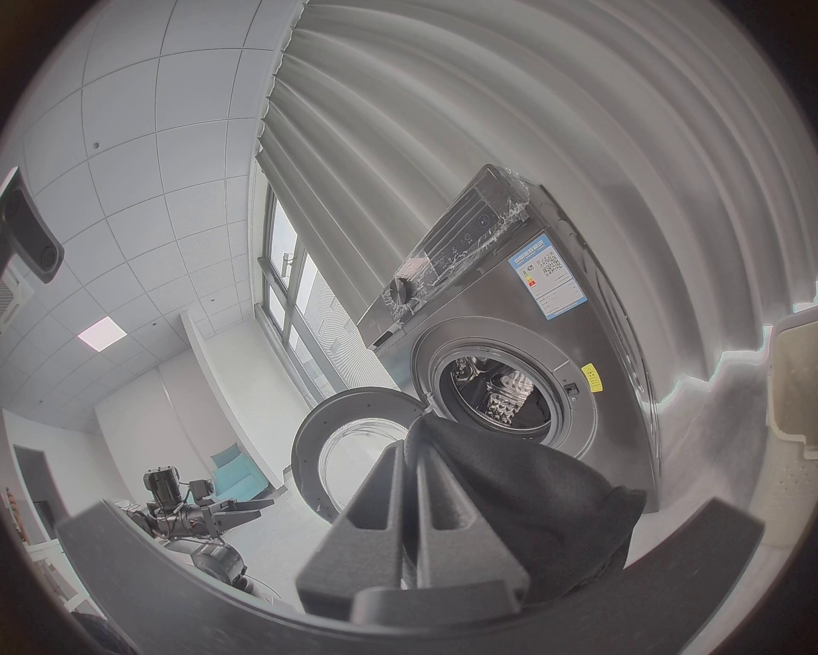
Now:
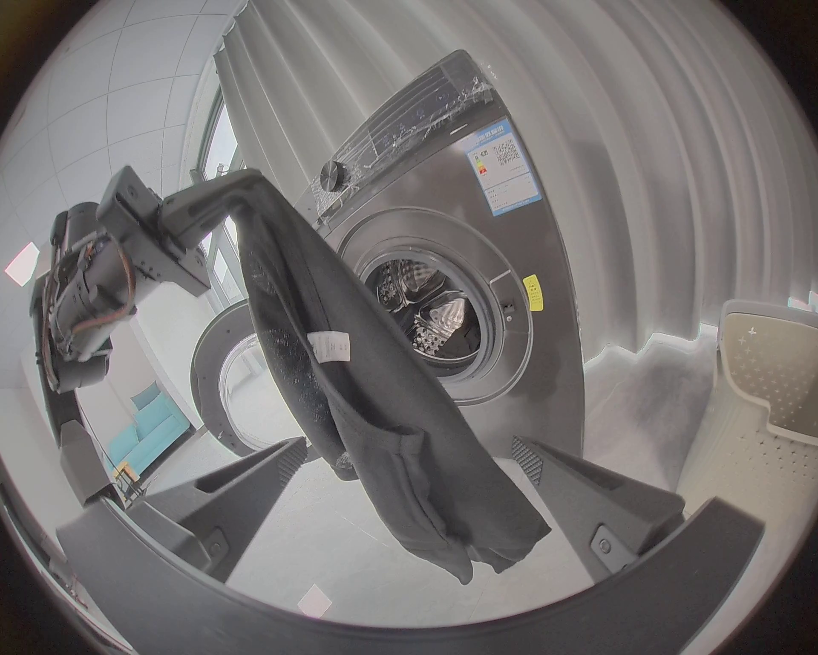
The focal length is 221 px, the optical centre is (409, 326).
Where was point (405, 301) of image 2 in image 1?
[476, 370]
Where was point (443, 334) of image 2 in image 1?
[516, 398]
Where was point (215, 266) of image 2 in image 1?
[290, 340]
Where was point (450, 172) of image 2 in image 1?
[503, 287]
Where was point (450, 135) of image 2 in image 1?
[498, 255]
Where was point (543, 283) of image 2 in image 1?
[599, 369]
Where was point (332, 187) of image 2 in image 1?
[403, 301]
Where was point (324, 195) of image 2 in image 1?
[397, 307]
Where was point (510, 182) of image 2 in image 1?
[557, 290]
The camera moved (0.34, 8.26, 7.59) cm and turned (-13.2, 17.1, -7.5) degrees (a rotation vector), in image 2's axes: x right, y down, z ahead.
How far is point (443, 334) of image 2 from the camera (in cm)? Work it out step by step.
Match in image 1: (516, 398)
Lens distortion: too large to triangulate
Depth by eye ≈ 73.9 cm
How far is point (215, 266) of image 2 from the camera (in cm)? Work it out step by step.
Match in image 1: (290, 340)
Lens distortion: too large to triangulate
Depth by eye ≈ 266.9 cm
